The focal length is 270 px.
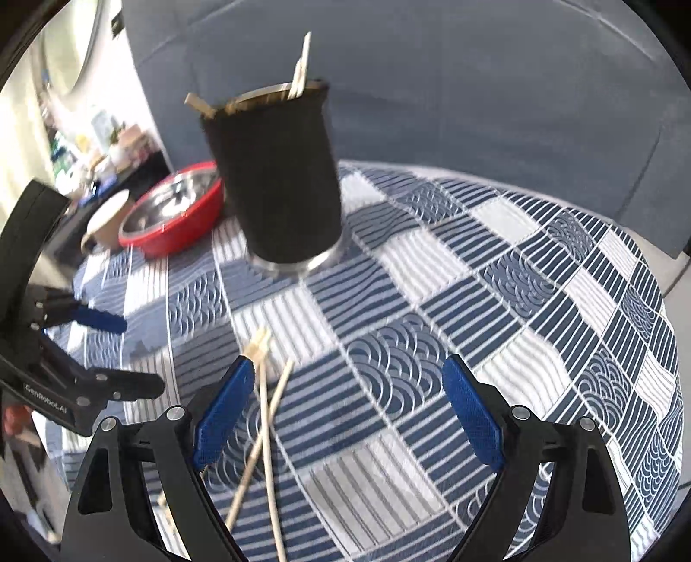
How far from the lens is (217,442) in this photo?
71mm

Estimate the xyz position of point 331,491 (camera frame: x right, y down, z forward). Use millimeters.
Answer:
(-9, 136, 140)

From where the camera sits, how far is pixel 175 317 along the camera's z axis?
0.241 metres

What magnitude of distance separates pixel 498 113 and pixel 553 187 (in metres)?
0.145

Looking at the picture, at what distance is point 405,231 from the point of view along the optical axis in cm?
28.3

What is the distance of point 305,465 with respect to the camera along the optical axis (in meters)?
0.152

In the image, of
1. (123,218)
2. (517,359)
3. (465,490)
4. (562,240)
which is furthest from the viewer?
(123,218)

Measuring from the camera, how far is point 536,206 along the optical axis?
0.964 feet

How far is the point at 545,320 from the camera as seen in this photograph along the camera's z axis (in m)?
0.198

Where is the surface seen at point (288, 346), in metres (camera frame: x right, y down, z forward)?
(-0.045, 0.048, 0.212)

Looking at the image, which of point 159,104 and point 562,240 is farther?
point 159,104

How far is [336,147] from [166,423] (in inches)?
16.25

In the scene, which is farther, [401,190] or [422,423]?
[401,190]

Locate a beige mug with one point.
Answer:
[106, 221]

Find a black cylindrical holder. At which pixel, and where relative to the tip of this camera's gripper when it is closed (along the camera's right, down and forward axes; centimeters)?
(277,173), offset (-4.8, -11.6, 4.2)

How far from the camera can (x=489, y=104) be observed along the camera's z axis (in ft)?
0.801

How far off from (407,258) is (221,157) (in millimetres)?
192

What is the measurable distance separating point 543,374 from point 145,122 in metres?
0.816

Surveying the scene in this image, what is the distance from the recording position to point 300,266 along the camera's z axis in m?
0.251
